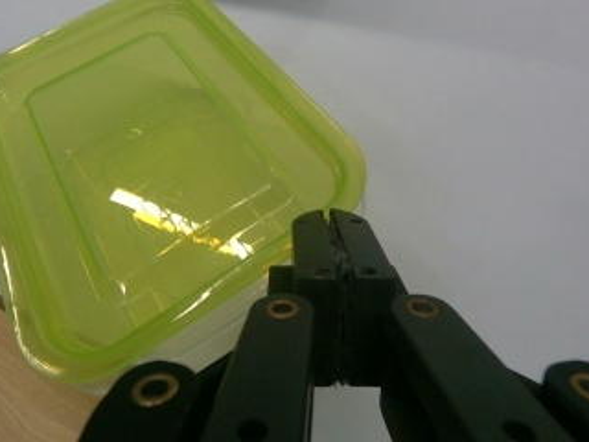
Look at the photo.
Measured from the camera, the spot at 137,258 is 7.2 in away.
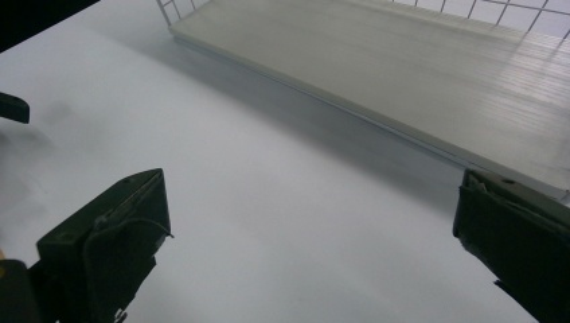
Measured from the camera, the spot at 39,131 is 11.2 in away.
